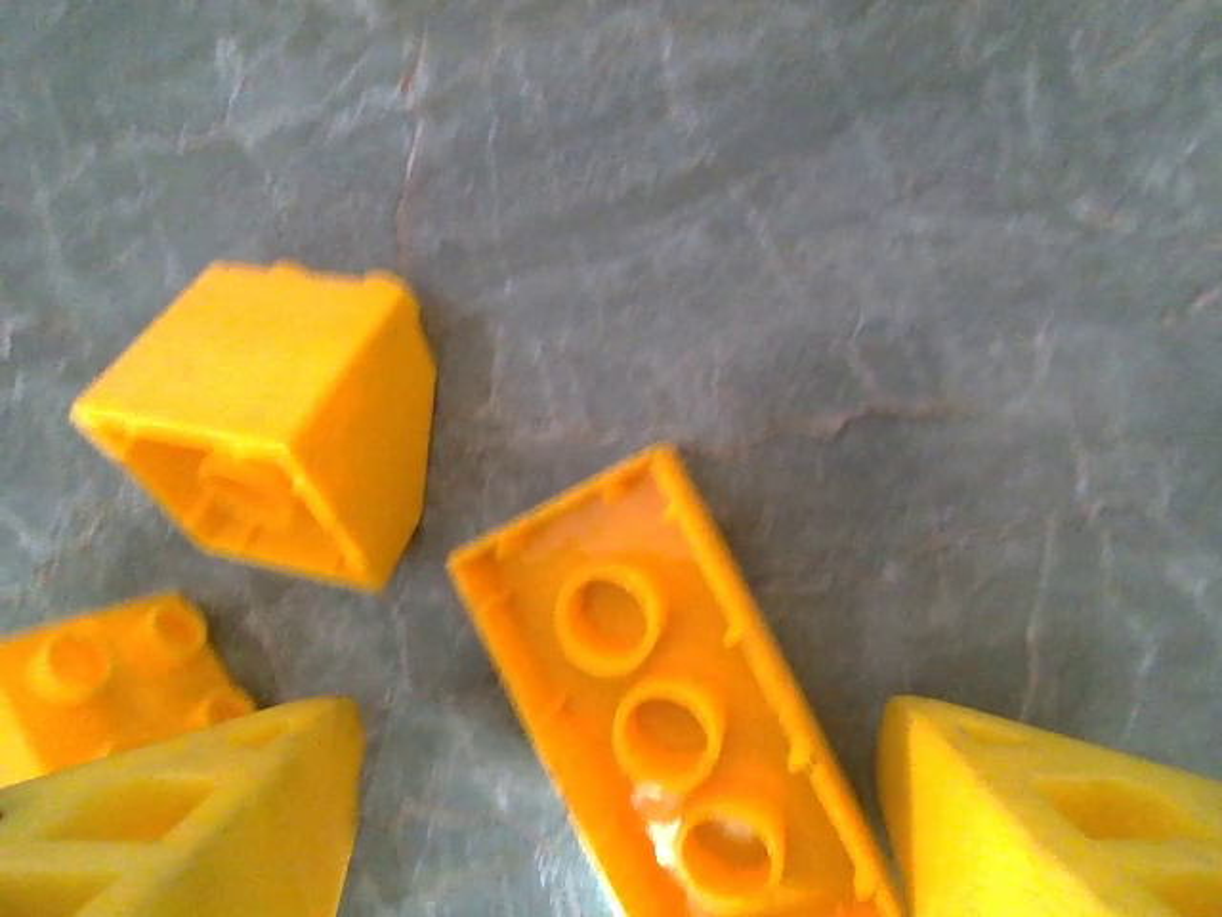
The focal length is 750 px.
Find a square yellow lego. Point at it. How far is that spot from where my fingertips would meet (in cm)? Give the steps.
Where the fingertips would meet: pixel (621, 733), depth ~ 9.3 cm
Square yellow lego: pixel (270, 409), depth ~ 8.5 cm
Ahead = object depth - fingertip depth = 8.5 - 9.3 = -0.8 cm
Right of the fingertips ~ -4.0 cm
Down from the fingertips ~ -4.0 cm
Total distance = sqrt(ahead**2 + right**2 + down**2) = sqrt((-0.8)**2 + (-4.0)**2 + (-4.0)**2) = 5.7 cm
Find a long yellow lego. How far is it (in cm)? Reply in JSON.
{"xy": [676, 736], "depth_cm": 8.9}
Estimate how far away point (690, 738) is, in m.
0.09
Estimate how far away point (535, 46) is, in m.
0.10
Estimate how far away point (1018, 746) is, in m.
0.08
